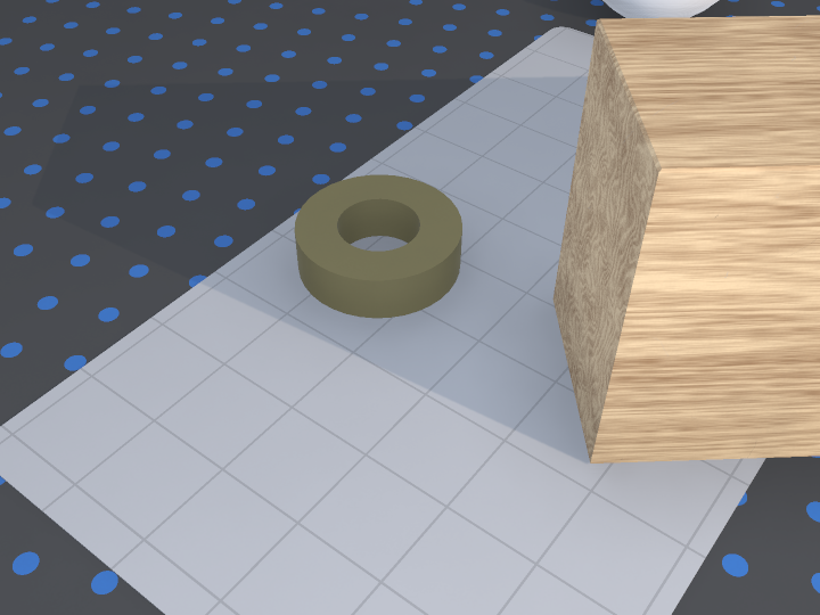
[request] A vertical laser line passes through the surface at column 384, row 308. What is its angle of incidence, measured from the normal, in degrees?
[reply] 90 deg
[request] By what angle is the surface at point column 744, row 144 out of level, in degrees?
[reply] 0 deg
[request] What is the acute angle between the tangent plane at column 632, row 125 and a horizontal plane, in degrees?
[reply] 89 deg
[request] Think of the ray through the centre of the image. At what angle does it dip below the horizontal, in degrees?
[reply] 44 deg
